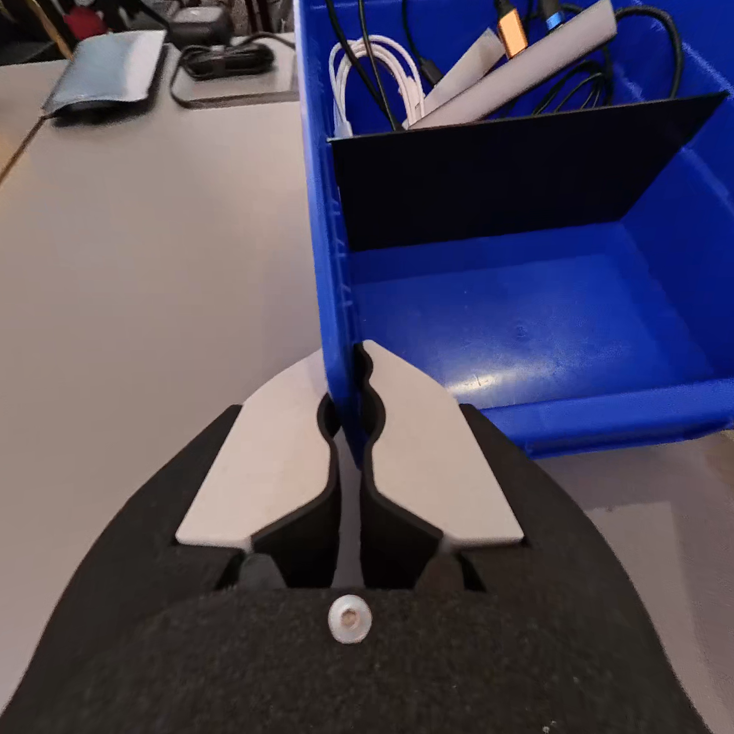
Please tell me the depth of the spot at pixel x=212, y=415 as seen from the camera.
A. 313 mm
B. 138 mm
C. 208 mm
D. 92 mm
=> C
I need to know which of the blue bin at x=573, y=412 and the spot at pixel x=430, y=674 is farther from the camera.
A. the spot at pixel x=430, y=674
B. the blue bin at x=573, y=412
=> B
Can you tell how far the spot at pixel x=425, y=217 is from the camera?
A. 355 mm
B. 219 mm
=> B
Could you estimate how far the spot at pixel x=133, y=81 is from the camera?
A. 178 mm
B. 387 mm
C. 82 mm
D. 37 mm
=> B
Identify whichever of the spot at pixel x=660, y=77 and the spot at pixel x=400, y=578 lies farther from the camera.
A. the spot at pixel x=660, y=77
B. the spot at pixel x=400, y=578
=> A
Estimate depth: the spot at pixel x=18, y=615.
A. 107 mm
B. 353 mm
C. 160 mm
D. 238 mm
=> C
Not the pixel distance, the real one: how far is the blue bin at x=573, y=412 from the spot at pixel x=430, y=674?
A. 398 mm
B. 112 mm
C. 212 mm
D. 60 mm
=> B
